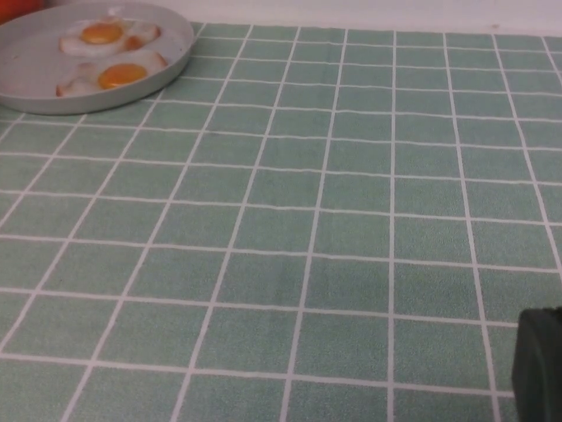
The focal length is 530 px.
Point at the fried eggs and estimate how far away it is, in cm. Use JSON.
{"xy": [121, 75], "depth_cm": 44.7}
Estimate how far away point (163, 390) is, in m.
0.253
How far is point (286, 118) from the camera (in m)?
0.426
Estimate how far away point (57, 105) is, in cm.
41.3
